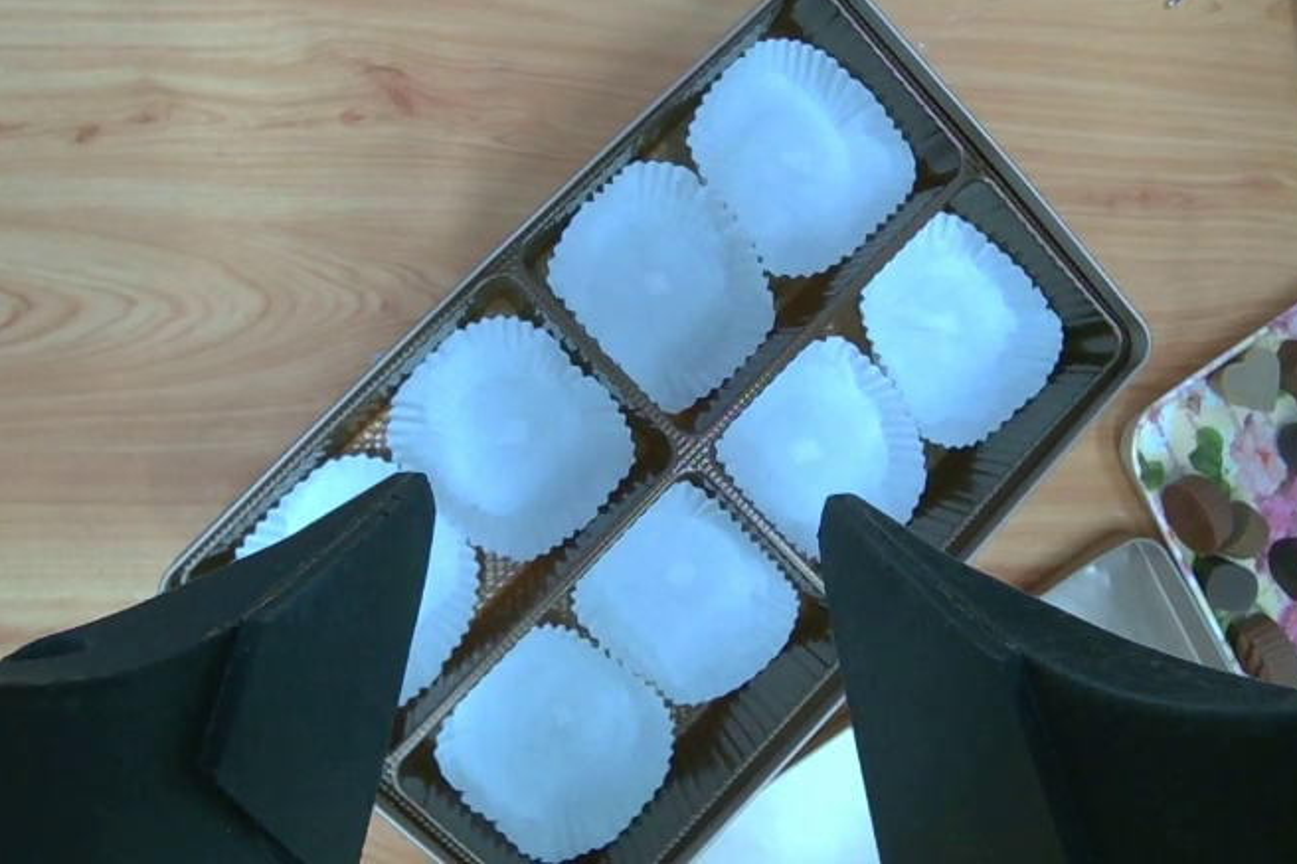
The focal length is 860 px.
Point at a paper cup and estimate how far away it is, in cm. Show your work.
Position in the image: (801, 153)
Edge pixels: (730, 204), (871, 95)
Size in the image = sqrt((871 - 730)^2 + (204 - 95)^2) = 178 px
Real size: about 6.9 cm
Depth = focal length * real size / size in the image = 860 * 6.9 / 178 = 33.3 cm
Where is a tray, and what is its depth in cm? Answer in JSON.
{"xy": [744, 734], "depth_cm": 32.5}
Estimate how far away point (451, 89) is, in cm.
33.7
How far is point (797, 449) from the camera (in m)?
0.358
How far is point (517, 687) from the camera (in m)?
0.333
